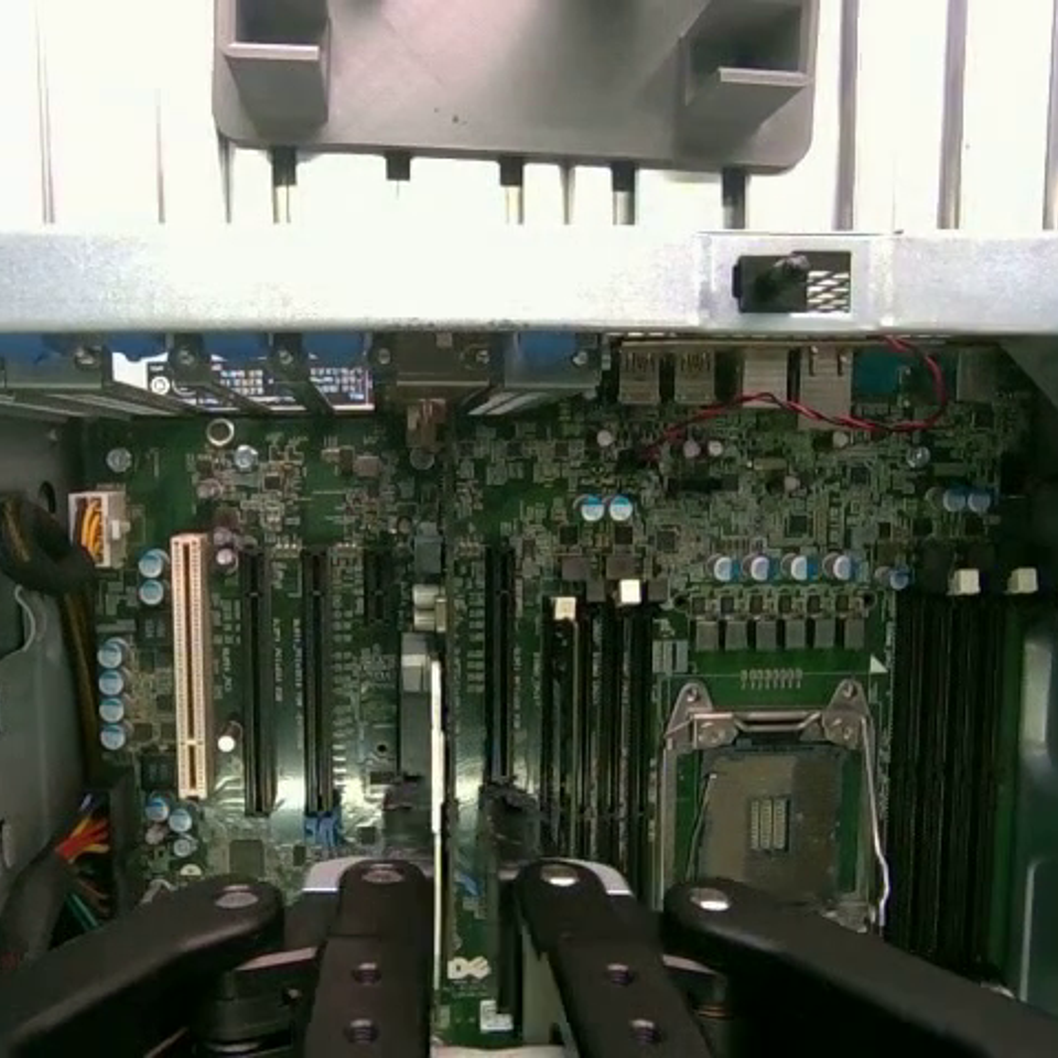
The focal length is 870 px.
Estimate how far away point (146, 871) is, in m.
0.295
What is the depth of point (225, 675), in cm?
29.3
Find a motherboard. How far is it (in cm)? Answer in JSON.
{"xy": [444, 671], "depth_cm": 23.0}
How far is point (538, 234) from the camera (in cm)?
13.8
